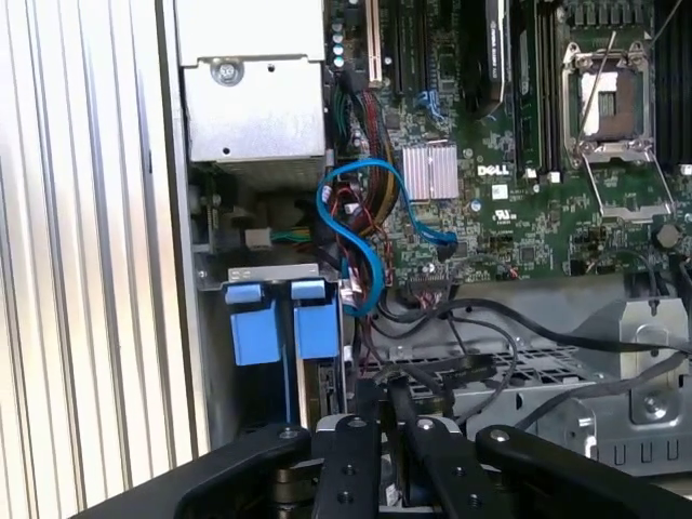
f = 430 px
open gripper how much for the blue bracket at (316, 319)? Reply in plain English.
roughly 0.021 m
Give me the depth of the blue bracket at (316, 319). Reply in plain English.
Around 0.210 m.
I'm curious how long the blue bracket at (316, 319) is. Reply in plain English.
I'd put the blue bracket at (316, 319) at 0.039 m.
